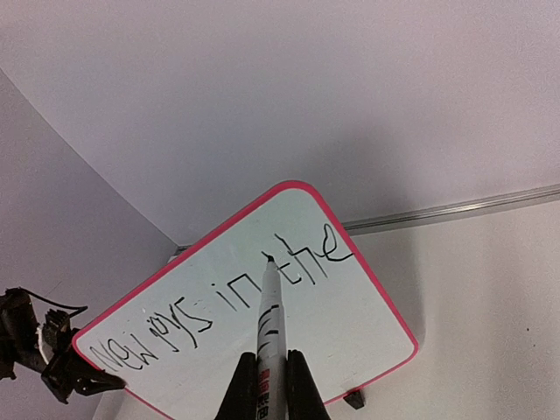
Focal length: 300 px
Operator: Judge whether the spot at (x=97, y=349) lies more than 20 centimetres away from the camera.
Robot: yes
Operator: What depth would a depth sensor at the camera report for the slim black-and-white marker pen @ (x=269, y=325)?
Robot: 10.3 centimetres
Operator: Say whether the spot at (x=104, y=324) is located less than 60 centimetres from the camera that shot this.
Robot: yes
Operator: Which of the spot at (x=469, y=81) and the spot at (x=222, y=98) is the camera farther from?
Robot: the spot at (x=222, y=98)
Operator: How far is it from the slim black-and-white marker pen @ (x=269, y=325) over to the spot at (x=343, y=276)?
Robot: 17.7 centimetres
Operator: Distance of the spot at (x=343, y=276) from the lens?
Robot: 26.7 centimetres
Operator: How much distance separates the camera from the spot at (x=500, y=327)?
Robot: 28.3 centimetres
